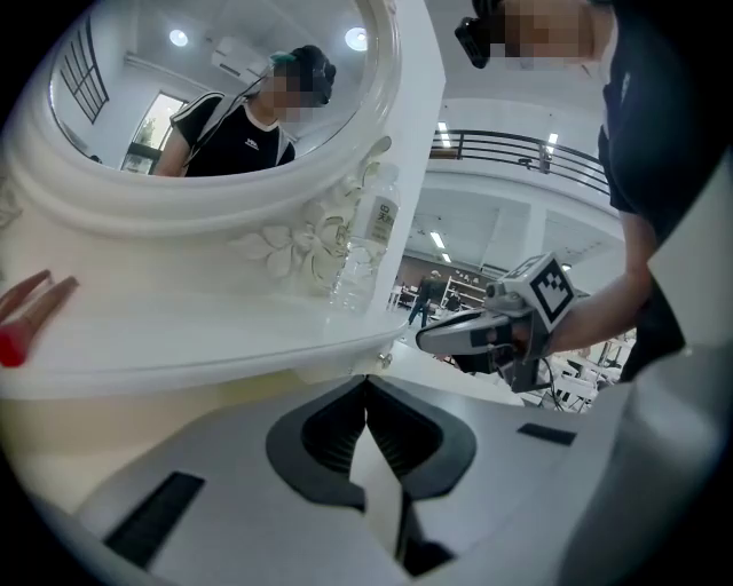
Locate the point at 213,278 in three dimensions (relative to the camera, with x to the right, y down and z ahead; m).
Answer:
(-0.157, -0.014, 0.144)

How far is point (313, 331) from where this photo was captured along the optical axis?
0.151 m

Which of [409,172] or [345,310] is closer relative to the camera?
[345,310]

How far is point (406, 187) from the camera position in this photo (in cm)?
47.7

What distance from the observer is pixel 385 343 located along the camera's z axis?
20.0 cm

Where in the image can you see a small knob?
[381, 359]

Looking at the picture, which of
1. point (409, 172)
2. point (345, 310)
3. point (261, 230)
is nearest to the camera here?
point (261, 230)

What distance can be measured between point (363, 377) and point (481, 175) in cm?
284.5

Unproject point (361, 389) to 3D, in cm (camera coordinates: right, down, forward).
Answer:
(-0.3, 5.7, 9.3)

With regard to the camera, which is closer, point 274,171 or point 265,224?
point 274,171

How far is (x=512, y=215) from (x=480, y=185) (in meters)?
0.747

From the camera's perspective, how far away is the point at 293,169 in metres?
0.163

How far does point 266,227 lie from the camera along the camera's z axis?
0.576ft

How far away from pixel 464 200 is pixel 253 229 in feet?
9.694

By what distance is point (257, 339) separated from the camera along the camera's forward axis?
0.107 meters

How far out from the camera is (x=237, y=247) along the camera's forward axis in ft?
0.514

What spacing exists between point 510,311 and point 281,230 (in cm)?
28.7

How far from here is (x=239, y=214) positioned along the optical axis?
136 mm
